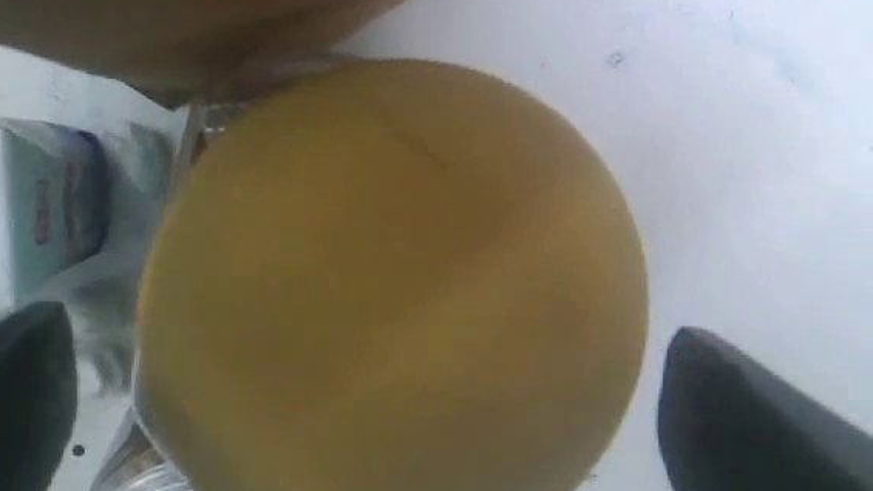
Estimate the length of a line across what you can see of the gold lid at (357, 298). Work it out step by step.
Actual span ≈ 8.8 cm
Edges: (170, 205), (617, 428)
Apparent span = √((617 - 170)² + (428 - 205)²) = 500 px
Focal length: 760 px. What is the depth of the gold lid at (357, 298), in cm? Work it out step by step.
Distance from the camera = focal length × actual span / apparent span = 760 × 8.8 / 500 = 13.4 cm
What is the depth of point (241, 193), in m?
0.128
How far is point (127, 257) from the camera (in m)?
0.276
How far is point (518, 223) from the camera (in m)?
0.132
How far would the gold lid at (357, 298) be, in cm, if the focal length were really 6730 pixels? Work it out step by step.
Distance from the camera = focal length × actual span / apparent span = 6730 × 8.8 / 500 = 118.4 cm
